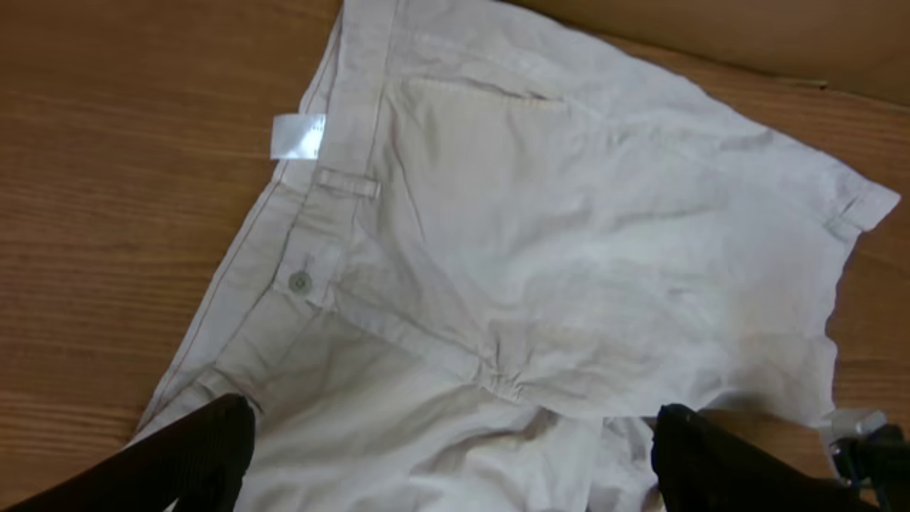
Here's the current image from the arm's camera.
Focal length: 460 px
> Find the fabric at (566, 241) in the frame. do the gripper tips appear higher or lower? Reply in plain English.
The gripper tips are lower in the frame.
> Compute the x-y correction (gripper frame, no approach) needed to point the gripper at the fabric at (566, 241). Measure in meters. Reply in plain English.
The sideways and vertical offset from the gripper's axis to the fabric at (566, 241) is 0.097 m to the right and 0.094 m down.
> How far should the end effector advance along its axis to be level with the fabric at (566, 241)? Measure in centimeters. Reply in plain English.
Counting only the direction the gripper points, the fabric at (566, 241) is ahead of the jaw tips by 30.1 cm.
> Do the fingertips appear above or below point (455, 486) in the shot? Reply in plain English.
In the shot, the fingertips are above point (455, 486).
